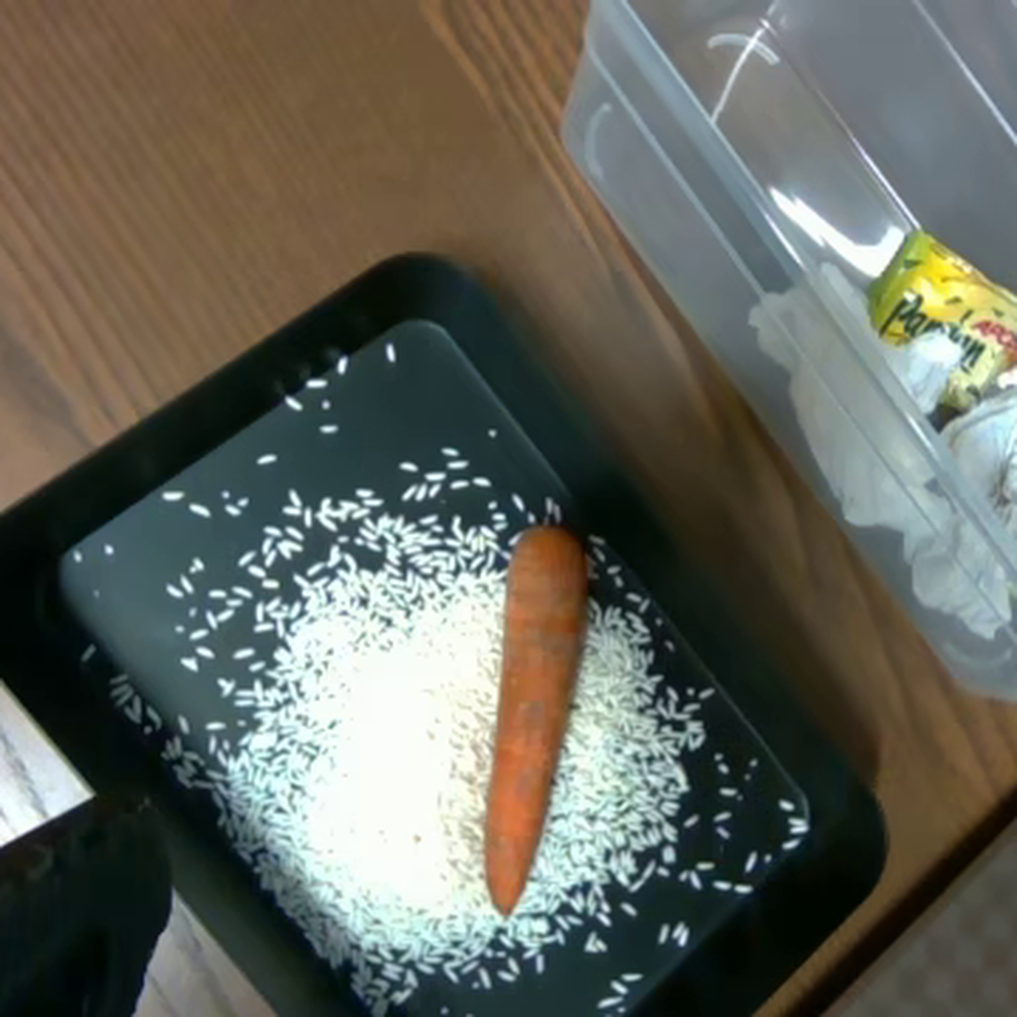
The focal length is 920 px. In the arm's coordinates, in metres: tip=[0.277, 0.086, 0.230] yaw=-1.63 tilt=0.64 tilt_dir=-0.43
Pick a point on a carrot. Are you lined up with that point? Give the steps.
Carrot: pixel (526, 704)
Going straight down, the gripper lands at: (411, 689)
Error right in the picture ≈ 0.037 m
Error up in the picture ≈ -0.004 m
Picture right, in the arm's axes = (cos(yaw), sin(yaw)) = (cos(-1.63), sin(-1.63)) = (-0.059, -0.998)
Picture up, in the arm's axes = (-sin(yaw), cos(yaw)) = (0.998, -0.059)
Move = error right × picture right + error up × picture up = 0.037 × (-0.059, -0.998) + (-0.004) × (0.998, -0.059) = (-0.006, -0.037) m
Target = tip + move = (0.277, 0.086) + (-0.006, -0.037) = (0.271, 0.049) m
Length of the move = √((-0.006)² + (-0.037)²) = 0.037 m
Lined up (within 0.02 m)? 0.037 ≥ 0.02, so no
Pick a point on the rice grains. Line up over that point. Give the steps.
Rice grains: pixel (363, 764)
Going straight down, the gripper lands at: (411, 689)
Error right in the picture ≈ -0.015 m
Error up in the picture ≈ -0.025 m
Picture right, in the arm's axes = (cos(yaw), sin(yaw)) = (cos(-1.63), sin(-1.63)) = (-0.059, -0.998)
Picture up, in the arm's axes = (-sin(yaw), cos(yaw)) = (0.998, -0.059)
Move = error right × picture right + error up × picture up = -0.015 × (-0.059, -0.998) + (-0.025) × (0.998, -0.059) = (-0.024, 0.016) m
Target = tip + move = (0.277, 0.086) + (-0.024, 0.016) = (0.253, 0.102) m
Length of the move = √((-0.024)² + 0.016²) = 0.029 m
Already lined up (within 0.02 m)? 0.029 ≥ 0.02, so no
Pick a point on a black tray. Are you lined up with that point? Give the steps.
Black tray: pixel (24, 580)
Going straight down, the gripper lands at: (411, 689)
Error right in the picture ≈ -0.123 m
Error up in the picture ≈ 0.035 m
Picture right, in the arm's axes = (cos(yaw), sin(yaw)) = (cos(-1.63), sin(-1.63)) = (-0.059, -0.998)
Picture up, in the arm's axes = (-sin(yaw), cos(yaw)) = (0.998, -0.059)
Move = error right × picture right + error up × picture up = -0.123 × (-0.059, -0.998) + 0.035 × (0.998, -0.059) = (0.042, 0.121) m
Target = tip + move = (0.277, 0.086) + (0.042, 0.121) = (0.319, 0.207) m
Length of the move = √(0.042² + 0.121²) = 0.128 m
Lined up (within 0.02 m)? 0.128 ≥ 0.02, so no
